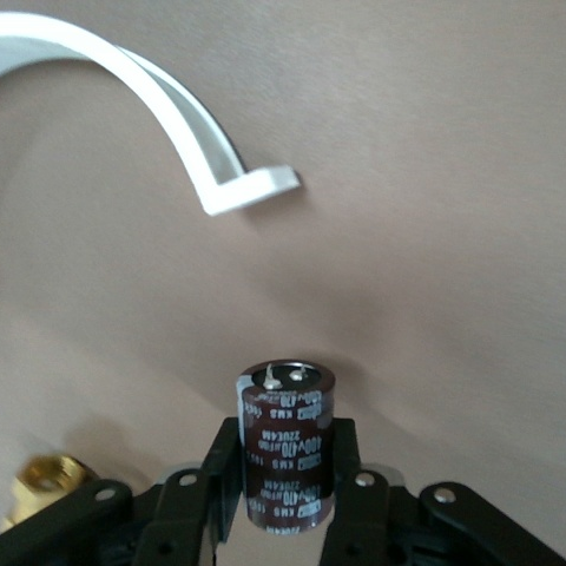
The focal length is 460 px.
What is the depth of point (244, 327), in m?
0.18
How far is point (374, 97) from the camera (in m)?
0.15
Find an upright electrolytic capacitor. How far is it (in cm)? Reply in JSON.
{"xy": [285, 446], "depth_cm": 13.2}
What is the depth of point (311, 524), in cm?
13.5
